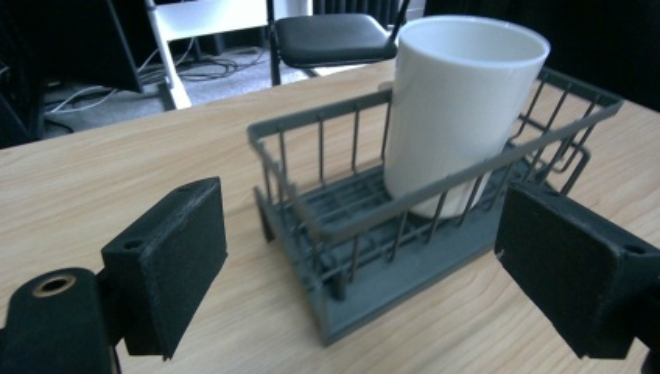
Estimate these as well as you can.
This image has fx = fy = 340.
the basket at 327,310 range from camera (centimeters):
20
the spot at pixel 215,61 range from camera (centimeters):
193
the spot at pixel 598,285 range from camera (centimeters):
7
the spot at pixel 200,63 range from camera (centimeters):
192
